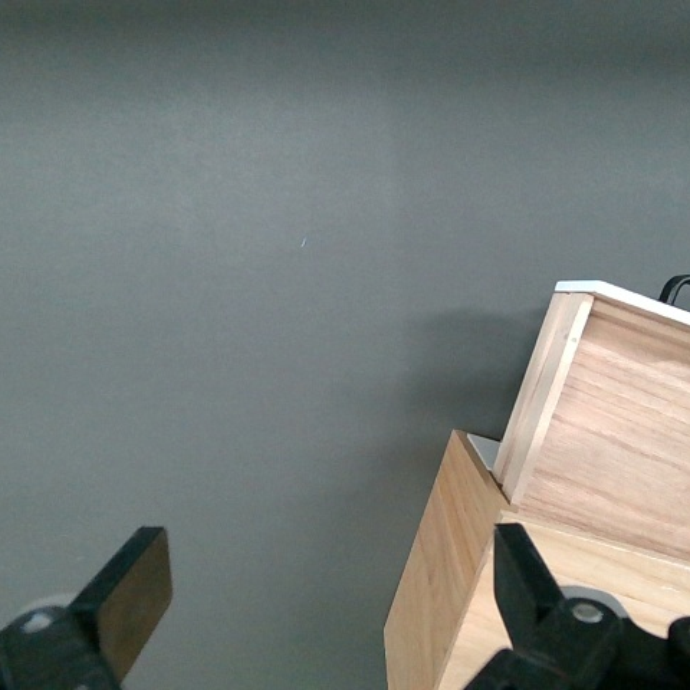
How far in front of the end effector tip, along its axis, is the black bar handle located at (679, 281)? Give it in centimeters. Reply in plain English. The approach depth from the fingertips to the black bar handle located at (679, 281) is about 29.1 cm.
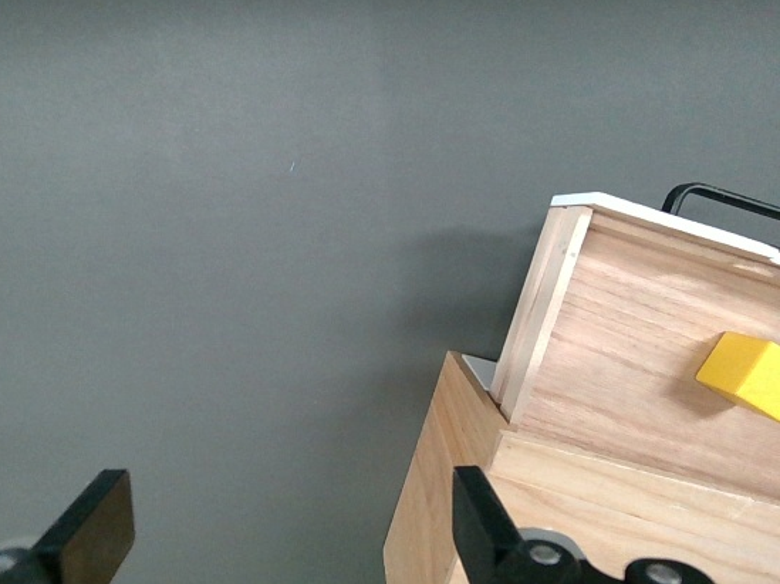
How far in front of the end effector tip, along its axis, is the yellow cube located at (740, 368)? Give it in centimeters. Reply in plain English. The approach depth from the fingertips to the yellow cube located at (740, 368) is about 26.4 cm.
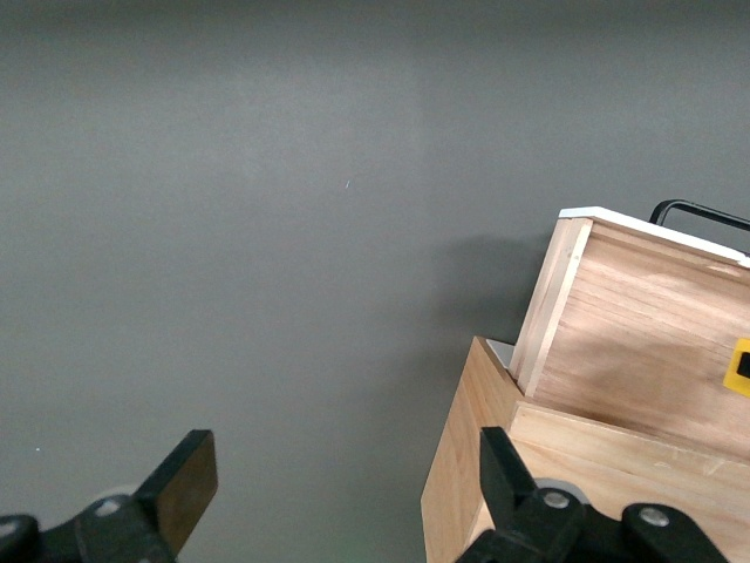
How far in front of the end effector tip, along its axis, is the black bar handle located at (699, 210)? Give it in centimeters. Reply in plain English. The approach depth from the fingertips to the black bar handle located at (699, 210) is about 27.6 cm.
